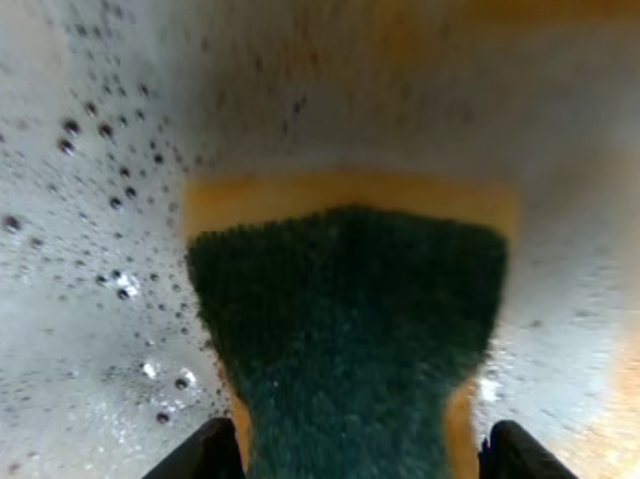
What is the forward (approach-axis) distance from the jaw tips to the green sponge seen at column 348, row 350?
~21 mm

